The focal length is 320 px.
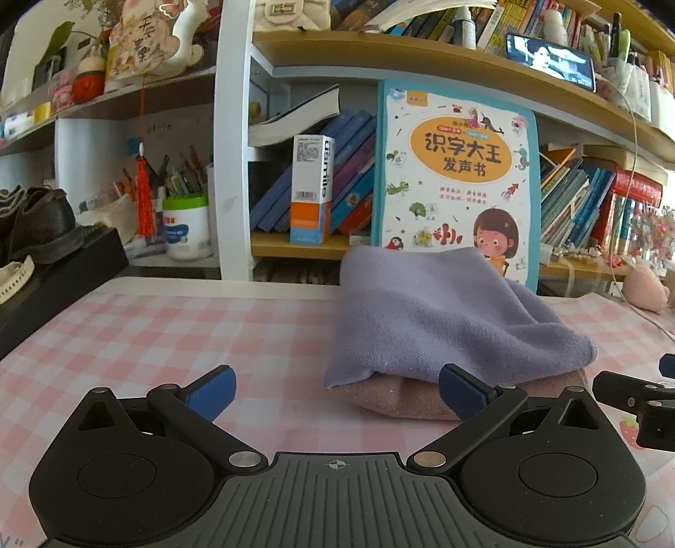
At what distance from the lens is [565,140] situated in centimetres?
47.5

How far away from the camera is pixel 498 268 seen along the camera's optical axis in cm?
37.7

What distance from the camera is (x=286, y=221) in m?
0.45

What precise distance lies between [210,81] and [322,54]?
0.18m

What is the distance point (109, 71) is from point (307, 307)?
465 millimetres

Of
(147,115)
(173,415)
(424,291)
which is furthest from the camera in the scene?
(147,115)

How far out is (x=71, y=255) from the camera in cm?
31.3

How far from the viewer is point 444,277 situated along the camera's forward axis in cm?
27.3

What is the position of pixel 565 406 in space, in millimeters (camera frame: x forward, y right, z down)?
(71, 67, 34)

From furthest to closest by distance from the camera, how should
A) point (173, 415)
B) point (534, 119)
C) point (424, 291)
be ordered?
point (534, 119)
point (424, 291)
point (173, 415)

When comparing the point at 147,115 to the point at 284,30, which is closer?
the point at 284,30

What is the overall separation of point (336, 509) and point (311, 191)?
371mm

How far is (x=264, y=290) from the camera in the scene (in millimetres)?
369

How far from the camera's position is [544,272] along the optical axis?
0.40 metres

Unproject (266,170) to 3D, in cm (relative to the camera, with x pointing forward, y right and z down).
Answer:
(44.0, -10.7, -17.9)

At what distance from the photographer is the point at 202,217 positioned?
43.5 centimetres

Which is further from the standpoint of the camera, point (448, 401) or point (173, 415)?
point (448, 401)

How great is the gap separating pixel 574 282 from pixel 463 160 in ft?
0.88

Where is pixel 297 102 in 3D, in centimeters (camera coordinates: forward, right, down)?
(54.6, -8.2, -37.6)

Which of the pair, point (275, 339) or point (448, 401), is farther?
point (275, 339)

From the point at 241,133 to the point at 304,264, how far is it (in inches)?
8.54

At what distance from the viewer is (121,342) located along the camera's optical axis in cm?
24.4

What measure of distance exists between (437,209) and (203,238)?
0.34m
